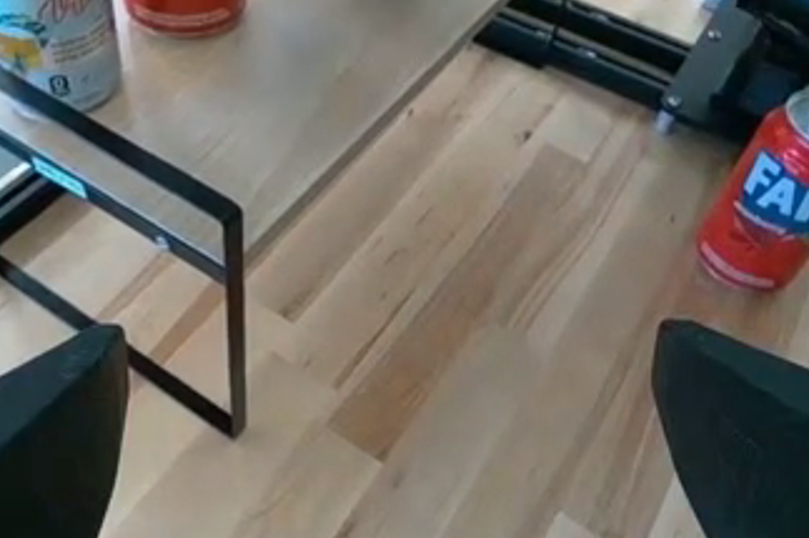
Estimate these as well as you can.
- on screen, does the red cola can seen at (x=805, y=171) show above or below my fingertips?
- above
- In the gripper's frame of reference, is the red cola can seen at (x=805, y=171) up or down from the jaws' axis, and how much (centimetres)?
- down: 7.0 centimetres
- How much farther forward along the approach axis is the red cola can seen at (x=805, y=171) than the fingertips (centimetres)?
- 33.6 centimetres
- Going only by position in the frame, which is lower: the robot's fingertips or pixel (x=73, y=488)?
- pixel (x=73, y=488)
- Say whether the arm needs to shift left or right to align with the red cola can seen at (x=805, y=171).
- right
